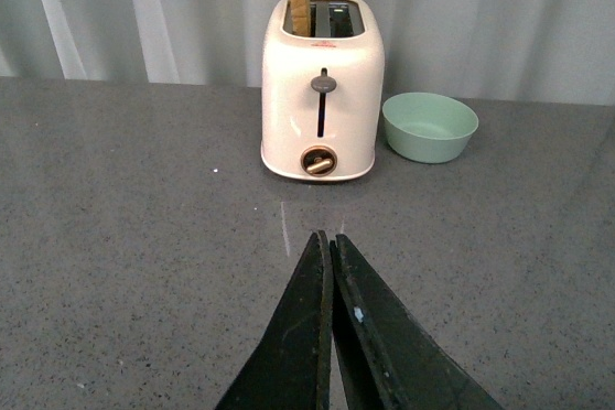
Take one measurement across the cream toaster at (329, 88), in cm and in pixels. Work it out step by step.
Actual span ≈ 12.1 cm
Opposite edges: (263, 86), (380, 90)
Span in the image = sqrt((380 - 263)^2 + (90 - 86)^2) = 117 px
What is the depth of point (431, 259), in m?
0.42
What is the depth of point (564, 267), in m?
0.41
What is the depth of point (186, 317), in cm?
36.3
